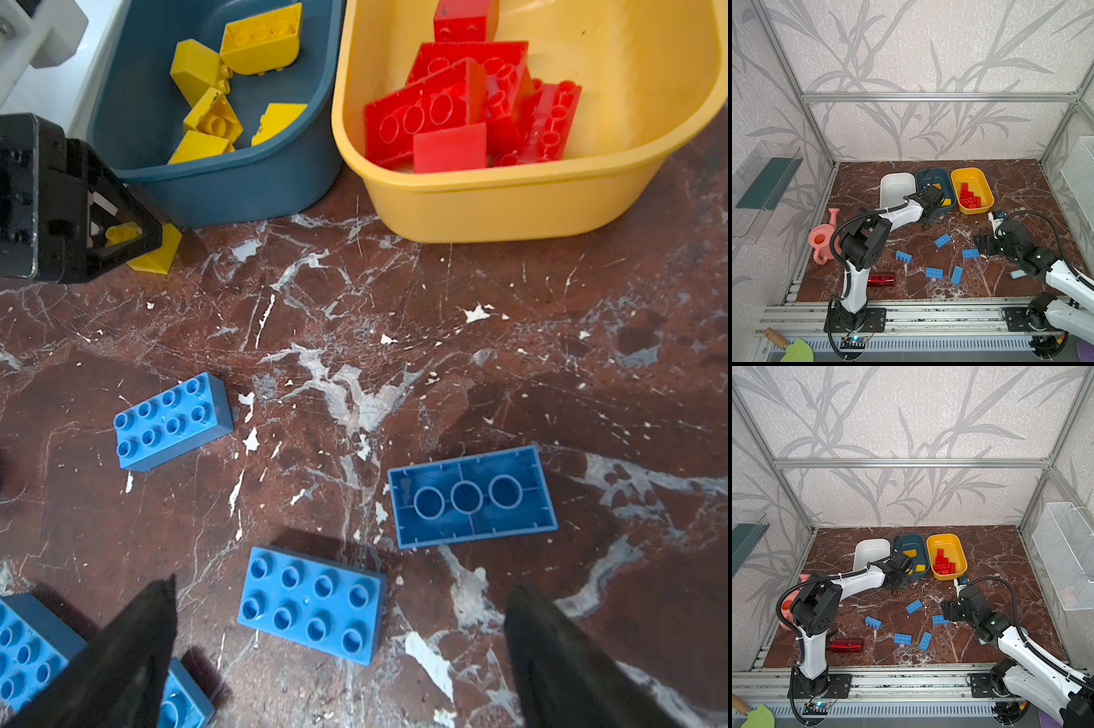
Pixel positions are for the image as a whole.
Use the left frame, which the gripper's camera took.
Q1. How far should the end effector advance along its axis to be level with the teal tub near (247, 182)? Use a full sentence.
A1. Projected onto the approach axis, the distance from the fingertips to the teal tub near (247, 182) comes to 19.1 cm.

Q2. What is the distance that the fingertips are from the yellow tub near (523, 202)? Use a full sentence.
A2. Distance from the claw tips to the yellow tub near (523, 202) is estimated at 17.4 cm.

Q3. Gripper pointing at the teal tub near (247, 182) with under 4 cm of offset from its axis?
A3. No.

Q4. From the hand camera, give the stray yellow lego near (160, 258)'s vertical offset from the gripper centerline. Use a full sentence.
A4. In tool coordinates, the vertical delta from the gripper's pointing axis to the stray yellow lego near (160, 258) is 2.1 cm up.

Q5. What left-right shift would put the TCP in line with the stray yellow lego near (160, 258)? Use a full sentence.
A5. I need to move sideways to line up with the stray yellow lego near (160, 258), and the move is 11.8 cm to the left.

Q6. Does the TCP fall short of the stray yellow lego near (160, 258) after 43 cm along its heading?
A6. No.

